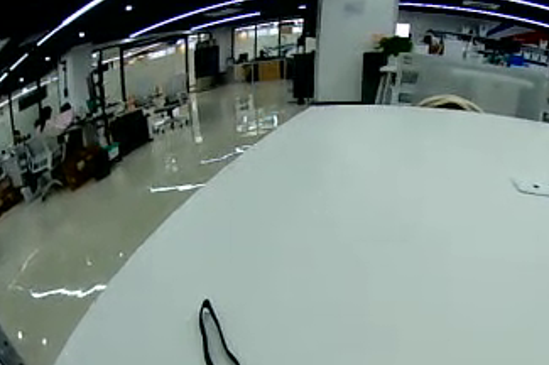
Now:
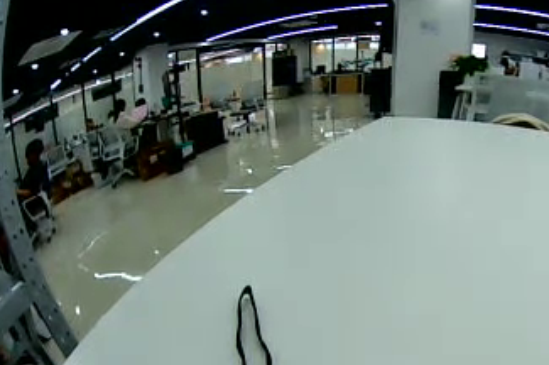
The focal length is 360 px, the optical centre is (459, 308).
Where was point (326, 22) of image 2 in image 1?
[250, 9]
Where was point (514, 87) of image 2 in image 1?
[439, 66]
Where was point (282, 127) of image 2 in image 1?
[206, 120]
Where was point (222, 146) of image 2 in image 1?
[147, 145]
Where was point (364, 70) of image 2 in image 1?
[286, 55]
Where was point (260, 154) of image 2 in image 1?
[185, 150]
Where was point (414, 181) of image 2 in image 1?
[351, 173]
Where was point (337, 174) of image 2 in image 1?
[273, 171]
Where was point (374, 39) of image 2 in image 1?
[297, 24]
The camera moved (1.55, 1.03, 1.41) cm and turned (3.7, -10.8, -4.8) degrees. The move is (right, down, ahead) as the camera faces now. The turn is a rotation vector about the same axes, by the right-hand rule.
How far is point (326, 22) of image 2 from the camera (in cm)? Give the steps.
Match in image 1: (250, 9)
Lens distortion: too large to triangulate
Estimated depth ≈ 441.0 cm
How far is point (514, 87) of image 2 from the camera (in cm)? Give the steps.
Match in image 1: (439, 66)
Lens distortion: too large to triangulate
Estimated depth ≈ 107.8 cm
